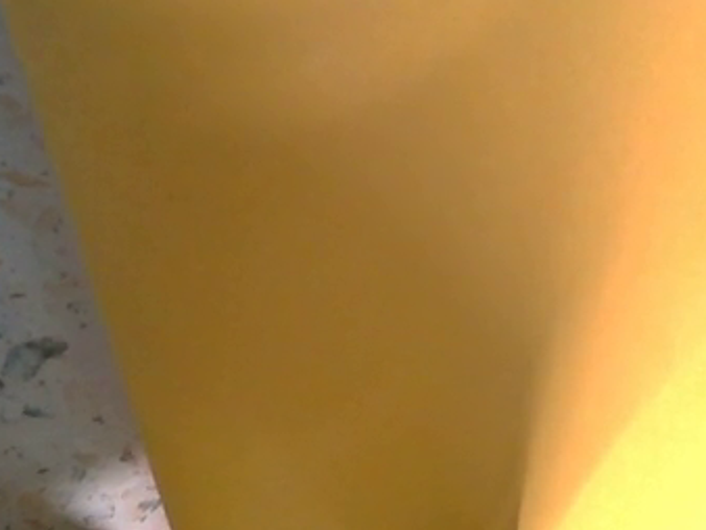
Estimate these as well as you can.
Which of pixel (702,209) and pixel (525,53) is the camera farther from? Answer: pixel (702,209)
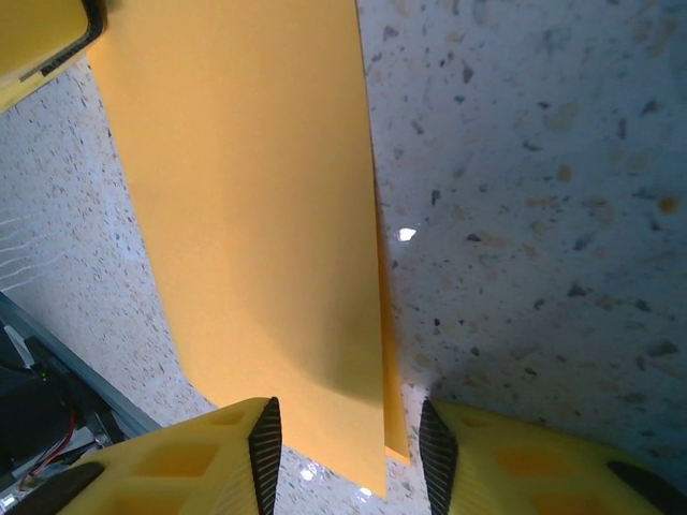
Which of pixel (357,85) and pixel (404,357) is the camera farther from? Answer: pixel (404,357)
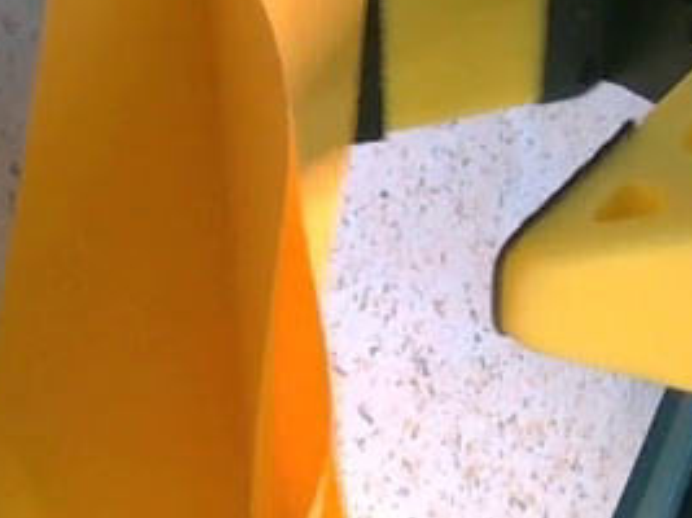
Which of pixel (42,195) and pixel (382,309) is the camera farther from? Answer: pixel (382,309)
